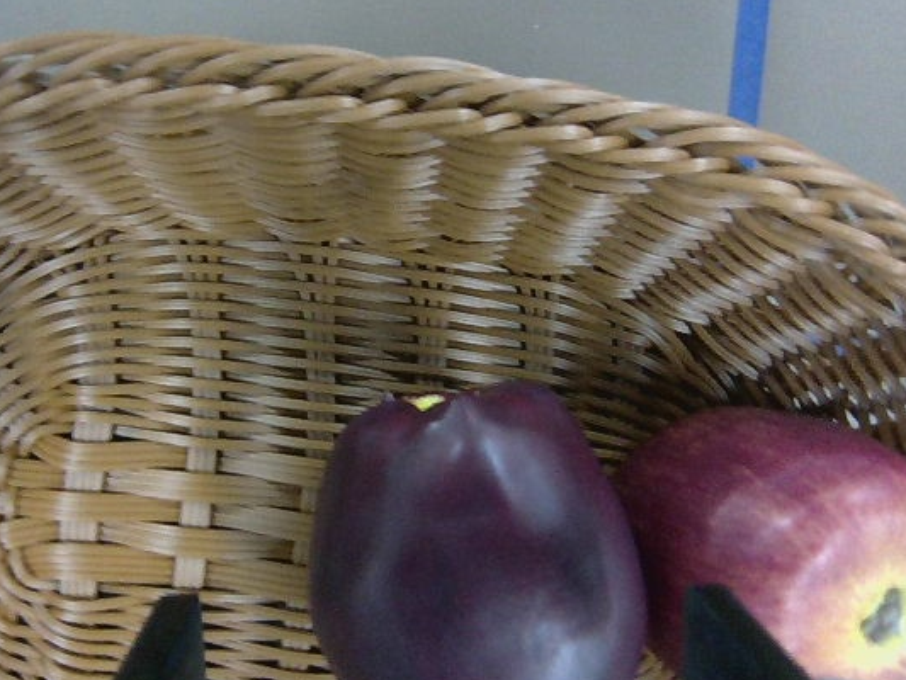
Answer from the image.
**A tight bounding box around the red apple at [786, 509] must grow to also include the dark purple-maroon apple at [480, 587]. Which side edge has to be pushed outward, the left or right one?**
Left.

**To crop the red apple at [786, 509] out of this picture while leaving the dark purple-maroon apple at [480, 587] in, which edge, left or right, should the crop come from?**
Right.

